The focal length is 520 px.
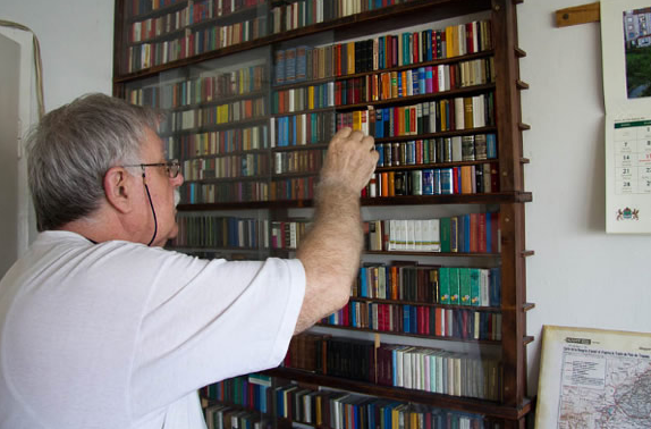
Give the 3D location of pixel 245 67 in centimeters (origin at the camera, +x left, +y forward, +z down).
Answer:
(41, 264, -75)

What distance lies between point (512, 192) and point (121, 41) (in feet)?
8.21

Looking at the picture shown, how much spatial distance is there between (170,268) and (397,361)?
1438 millimetres

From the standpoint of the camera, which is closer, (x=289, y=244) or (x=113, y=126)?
(x=113, y=126)

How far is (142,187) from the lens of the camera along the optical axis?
4.01ft

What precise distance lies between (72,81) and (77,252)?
2205mm

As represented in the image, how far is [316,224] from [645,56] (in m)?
1.48

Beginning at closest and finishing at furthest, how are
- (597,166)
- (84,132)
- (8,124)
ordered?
(84,132), (597,166), (8,124)

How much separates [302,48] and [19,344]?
6.00 feet

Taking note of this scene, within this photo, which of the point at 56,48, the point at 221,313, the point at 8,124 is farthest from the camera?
the point at 56,48

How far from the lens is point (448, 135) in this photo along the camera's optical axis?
2.06 meters

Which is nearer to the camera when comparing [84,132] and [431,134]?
[84,132]

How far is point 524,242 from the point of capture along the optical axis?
6.63 ft

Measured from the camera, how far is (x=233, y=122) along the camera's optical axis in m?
2.67

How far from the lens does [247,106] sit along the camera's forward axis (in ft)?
8.57

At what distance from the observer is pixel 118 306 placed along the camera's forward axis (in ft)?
3.07

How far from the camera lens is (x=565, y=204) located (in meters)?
1.96

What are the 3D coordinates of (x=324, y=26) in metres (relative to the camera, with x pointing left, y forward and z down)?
(0.00, 2.33, -0.85)

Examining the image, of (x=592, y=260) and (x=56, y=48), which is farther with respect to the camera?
(x=56, y=48)

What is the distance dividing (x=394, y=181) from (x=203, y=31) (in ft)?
4.73

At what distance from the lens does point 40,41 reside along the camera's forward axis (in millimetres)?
2715

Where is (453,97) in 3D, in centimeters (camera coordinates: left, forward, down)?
(-53, 209, -48)

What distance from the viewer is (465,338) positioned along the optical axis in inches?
79.5
